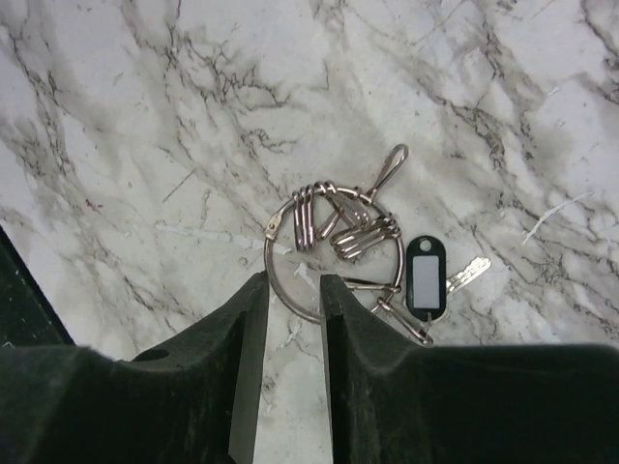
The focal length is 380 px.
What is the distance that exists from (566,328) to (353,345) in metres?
0.183

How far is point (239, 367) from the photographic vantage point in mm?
85

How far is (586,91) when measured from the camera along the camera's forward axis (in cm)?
19.3

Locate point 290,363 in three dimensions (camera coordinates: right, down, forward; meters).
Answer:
(-0.013, 0.082, 0.240)

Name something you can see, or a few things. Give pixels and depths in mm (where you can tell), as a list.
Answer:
- keyring [267,253]
- marble table [145,116]: 246 mm
- black-framed tag [425,280]: 217 mm

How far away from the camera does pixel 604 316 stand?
0.200 meters

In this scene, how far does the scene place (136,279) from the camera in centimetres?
25.8

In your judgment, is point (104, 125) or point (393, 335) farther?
point (104, 125)

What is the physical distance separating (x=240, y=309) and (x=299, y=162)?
14.0 cm

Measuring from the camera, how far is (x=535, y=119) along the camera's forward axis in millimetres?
199

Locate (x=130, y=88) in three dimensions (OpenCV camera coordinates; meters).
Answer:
(-0.119, -0.095, 0.247)

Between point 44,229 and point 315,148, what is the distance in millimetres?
205

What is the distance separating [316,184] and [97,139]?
0.155 metres

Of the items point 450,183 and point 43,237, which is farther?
point 43,237

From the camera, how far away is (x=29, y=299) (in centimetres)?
27.8

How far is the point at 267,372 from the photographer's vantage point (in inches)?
9.60

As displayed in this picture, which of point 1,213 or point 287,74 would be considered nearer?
point 287,74

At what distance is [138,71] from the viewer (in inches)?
9.62
